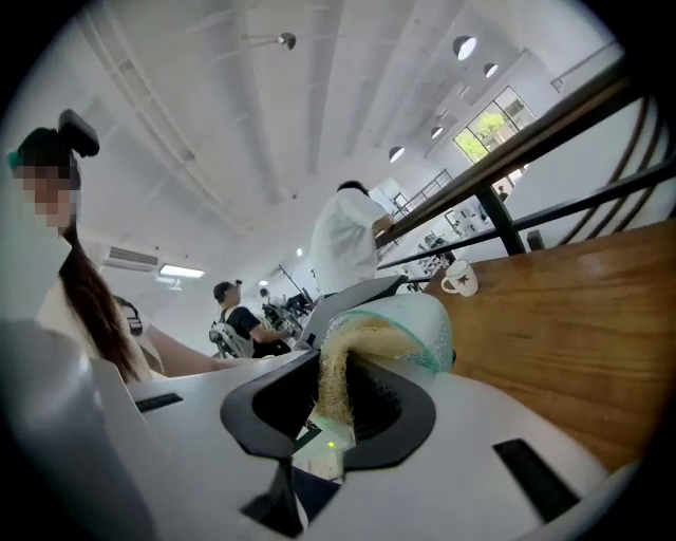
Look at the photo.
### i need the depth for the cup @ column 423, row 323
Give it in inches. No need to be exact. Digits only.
4

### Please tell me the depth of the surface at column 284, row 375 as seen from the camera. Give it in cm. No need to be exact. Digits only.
7

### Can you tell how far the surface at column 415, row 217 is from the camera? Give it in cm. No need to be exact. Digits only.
65

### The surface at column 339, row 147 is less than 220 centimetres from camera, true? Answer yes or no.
no

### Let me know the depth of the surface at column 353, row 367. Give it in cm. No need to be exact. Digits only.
8

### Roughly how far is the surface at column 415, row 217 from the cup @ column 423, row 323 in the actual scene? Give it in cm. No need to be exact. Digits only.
69

